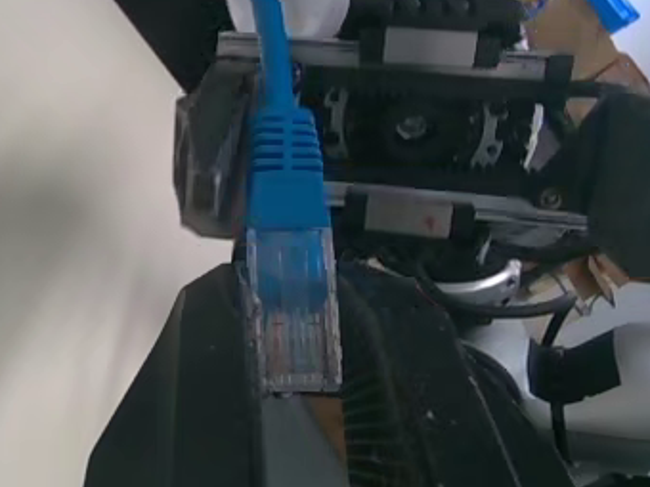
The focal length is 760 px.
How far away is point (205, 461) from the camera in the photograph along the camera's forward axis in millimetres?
63

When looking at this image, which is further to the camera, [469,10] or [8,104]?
[8,104]

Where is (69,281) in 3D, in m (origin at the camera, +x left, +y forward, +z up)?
(0.110, 0.318, -0.017)

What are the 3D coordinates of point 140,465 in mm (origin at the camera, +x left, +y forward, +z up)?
(16, 63, -19)

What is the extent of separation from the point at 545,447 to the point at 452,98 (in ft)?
0.368

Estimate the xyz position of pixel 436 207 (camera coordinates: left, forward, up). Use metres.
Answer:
(-0.024, 0.169, 0.008)

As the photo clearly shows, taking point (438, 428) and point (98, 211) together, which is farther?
point (98, 211)

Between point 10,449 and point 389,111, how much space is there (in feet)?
0.538

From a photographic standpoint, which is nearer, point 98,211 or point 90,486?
point 90,486

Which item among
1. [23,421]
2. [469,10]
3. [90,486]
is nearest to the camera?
[90,486]

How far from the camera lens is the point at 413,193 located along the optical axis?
168 millimetres

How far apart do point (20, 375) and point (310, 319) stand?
20.0 centimetres

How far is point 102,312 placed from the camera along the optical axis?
12.81 inches

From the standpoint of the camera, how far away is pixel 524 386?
329 mm

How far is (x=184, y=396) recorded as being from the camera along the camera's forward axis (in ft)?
0.225

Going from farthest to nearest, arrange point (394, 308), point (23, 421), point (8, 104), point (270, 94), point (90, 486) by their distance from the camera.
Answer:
point (8, 104)
point (23, 421)
point (270, 94)
point (394, 308)
point (90, 486)

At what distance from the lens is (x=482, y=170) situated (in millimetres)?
175

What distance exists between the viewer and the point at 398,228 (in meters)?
0.170

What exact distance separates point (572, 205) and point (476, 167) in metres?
0.022

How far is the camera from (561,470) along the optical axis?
6.7 cm

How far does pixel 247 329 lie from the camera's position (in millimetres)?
85

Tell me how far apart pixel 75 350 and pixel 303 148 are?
216 mm

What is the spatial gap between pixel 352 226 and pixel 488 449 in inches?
4.23
